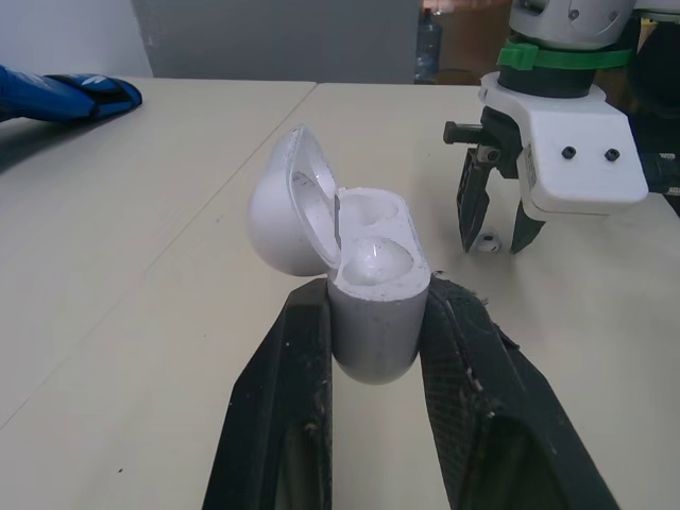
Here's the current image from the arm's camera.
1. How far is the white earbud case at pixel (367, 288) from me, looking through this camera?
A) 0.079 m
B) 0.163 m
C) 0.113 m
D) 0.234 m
A)
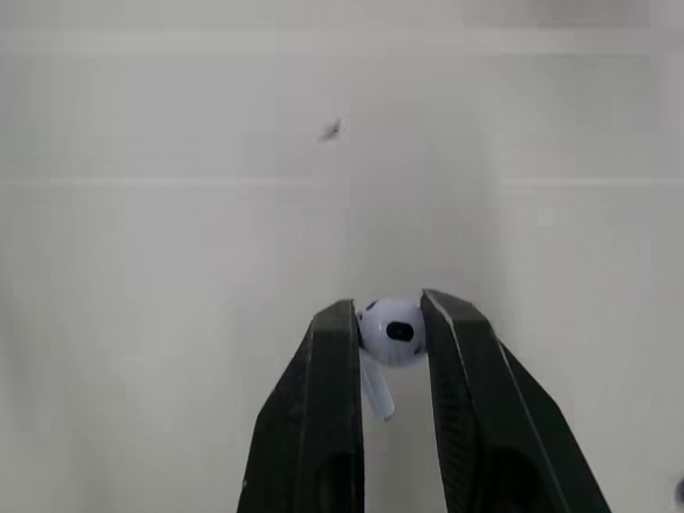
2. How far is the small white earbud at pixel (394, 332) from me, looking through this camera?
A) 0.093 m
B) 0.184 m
A)
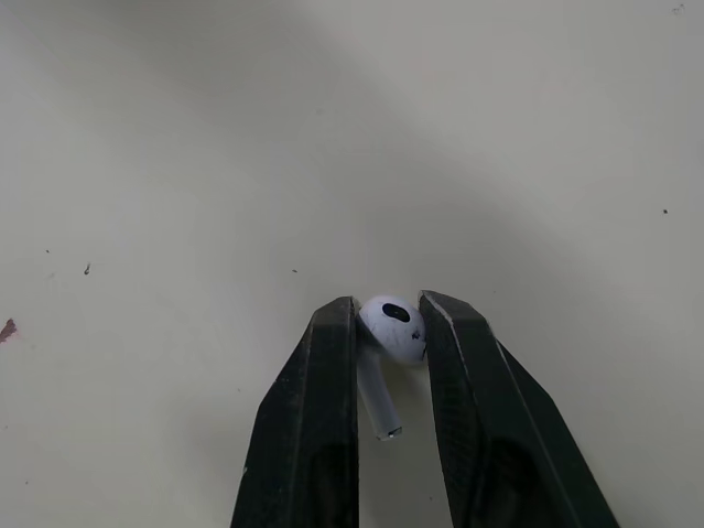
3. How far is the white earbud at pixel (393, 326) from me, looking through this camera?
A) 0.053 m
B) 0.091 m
B)
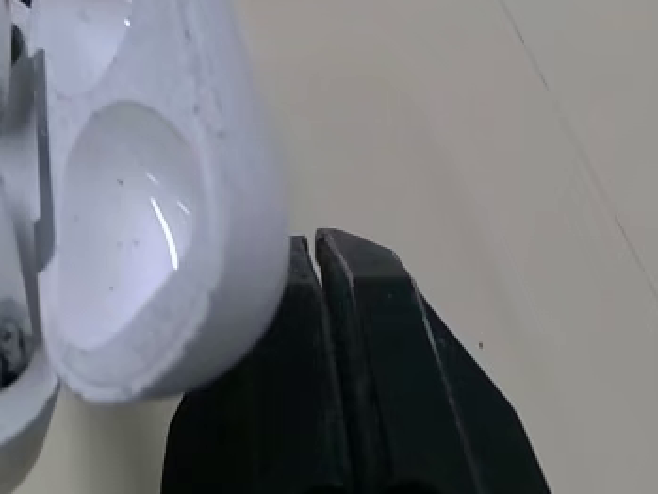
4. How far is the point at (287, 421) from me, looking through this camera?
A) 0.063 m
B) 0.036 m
A)
